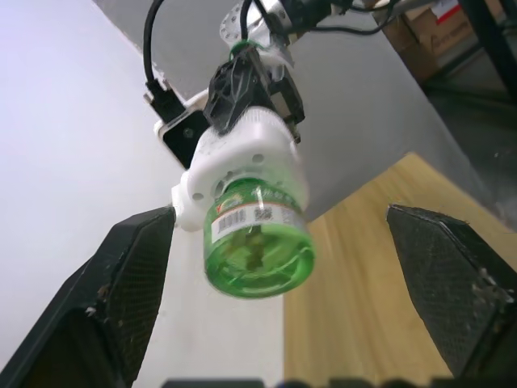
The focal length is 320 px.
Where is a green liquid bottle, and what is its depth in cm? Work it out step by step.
Pixel: (245, 221)
Edge pixels: (205, 239), (310, 236)
Apparent size = sqrt((310 - 205)^2 + (239 - 236)^2) = 105 px
True size ≈ 3.7 cm
Depth = focal length * true size / apparent size = 320 * 3.7 / 105 = 11.3 cm
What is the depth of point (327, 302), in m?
0.44
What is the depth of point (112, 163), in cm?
40.2
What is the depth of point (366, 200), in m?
0.53
